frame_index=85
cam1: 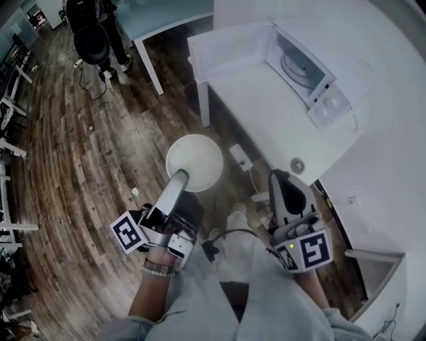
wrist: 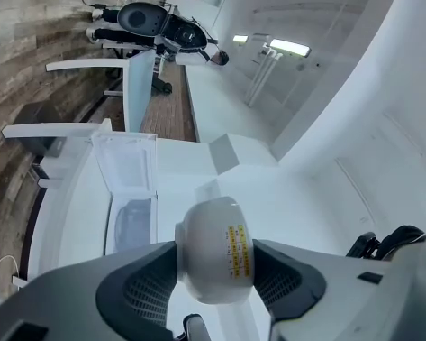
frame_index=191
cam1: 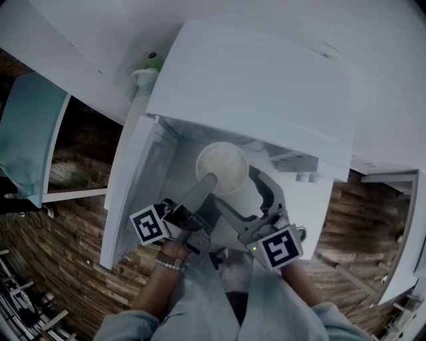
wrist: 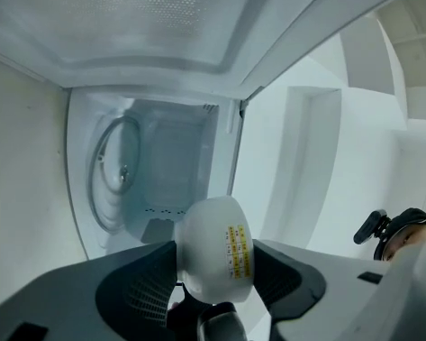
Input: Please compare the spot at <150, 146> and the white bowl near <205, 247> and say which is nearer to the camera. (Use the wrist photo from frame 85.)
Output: It looks like the white bowl near <205, 247> is nearer.
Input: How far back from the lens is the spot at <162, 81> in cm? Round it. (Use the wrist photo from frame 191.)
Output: The spot at <162, 81> sits about 12cm away.
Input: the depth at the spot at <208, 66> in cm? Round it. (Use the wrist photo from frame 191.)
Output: It's about 9cm away.
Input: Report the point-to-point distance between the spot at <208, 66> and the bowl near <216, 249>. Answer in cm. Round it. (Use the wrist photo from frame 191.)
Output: Approximately 14cm.
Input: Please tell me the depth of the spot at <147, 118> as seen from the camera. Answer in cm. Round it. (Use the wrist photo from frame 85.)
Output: The spot at <147, 118> sits about 156cm away.
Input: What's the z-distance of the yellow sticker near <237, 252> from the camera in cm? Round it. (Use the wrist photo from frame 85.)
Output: Close to 9cm.
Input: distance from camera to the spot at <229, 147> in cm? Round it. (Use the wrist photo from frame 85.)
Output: Its depth is about 115cm.
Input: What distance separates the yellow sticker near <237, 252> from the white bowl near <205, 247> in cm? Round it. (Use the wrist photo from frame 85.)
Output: 2cm
